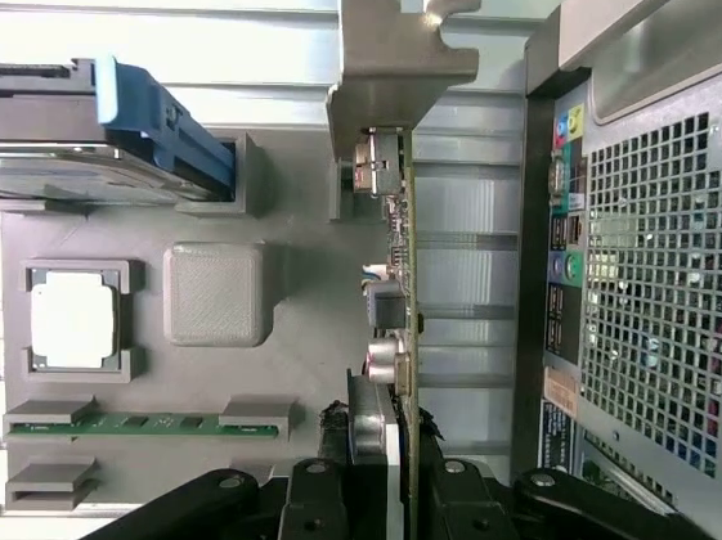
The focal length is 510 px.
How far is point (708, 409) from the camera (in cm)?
15.1
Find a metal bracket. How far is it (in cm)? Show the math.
Position in the image: (399, 67)
Endpoints: (341, 70), (476, 70)
Apparent size = 476 - 341 = 135 px
Actual size ≈ 2.4 cm
Depth = focal length × actual size / apparent size = 510 × 2.4 / 135 = 9.1 cm
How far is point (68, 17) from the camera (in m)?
0.276
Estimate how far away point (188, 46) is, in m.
0.277
